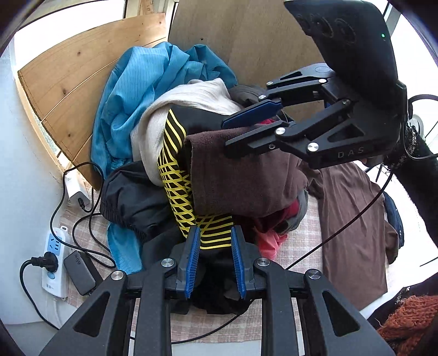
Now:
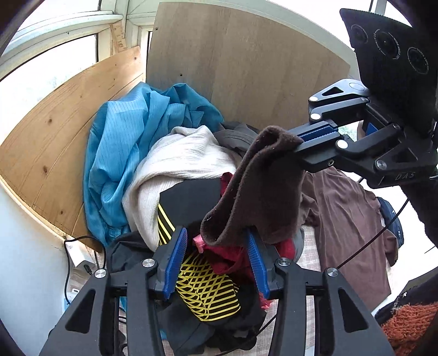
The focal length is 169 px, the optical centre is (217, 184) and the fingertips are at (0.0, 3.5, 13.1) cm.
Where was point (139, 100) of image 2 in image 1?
[162, 49]
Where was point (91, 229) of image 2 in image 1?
[94, 159]
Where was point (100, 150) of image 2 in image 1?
[120, 80]
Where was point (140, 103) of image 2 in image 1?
[163, 51]
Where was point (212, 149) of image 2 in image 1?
[225, 99]
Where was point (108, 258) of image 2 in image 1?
[104, 187]
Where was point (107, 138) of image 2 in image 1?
[129, 70]
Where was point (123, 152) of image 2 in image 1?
[141, 88]
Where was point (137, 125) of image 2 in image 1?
[158, 68]
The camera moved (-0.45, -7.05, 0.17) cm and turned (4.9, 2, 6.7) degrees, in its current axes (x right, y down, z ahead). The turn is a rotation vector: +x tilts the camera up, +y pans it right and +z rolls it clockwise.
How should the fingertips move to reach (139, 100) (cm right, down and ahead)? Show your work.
In image 1: (162, 49)
Lens distortion: too large to triangulate
Depth by eye ≈ 22.7 cm
Right of the camera ≈ -12.5 cm
Down from the camera ≈ -13.5 cm
Offset = (right, down, depth) - fingertips = (-12.5, -13.5, 22.7) - (0.0, 3.5, 13.1) = (-12.5, -17.0, 9.6) cm
If I closed now, would that point be between the fingertips? no
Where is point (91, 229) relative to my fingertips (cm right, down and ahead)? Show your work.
In image 1: (94, 159)
Lens distortion: too large to triangulate
Depth by eye ≈ 20.9 cm
Right of the camera ≈ -20.4 cm
Down from the camera ≈ 7.2 cm
Offset = (right, down, depth) - fingertips = (-20.4, 7.2, 20.9) - (0.0, 3.5, 13.1) = (-20.4, 3.7, 7.8) cm
If I closed now, would that point be between the fingertips? no
